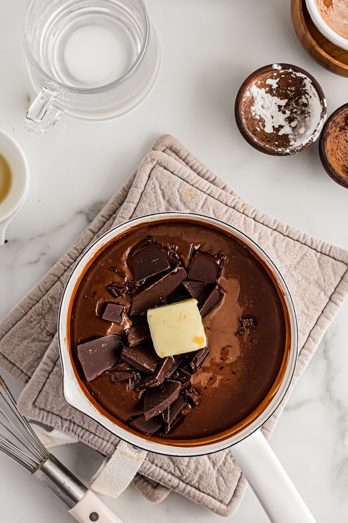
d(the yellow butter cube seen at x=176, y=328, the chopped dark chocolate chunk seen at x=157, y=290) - 1.1 inches
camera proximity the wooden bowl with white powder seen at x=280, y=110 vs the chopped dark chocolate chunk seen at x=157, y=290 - The chopped dark chocolate chunk
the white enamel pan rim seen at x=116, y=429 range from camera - 16.3 inches
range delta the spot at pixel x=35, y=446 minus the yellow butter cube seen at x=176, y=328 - 4.1 inches
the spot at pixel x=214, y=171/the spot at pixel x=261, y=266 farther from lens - The spot at pixel x=214, y=171
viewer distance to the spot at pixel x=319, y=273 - 19.9 inches
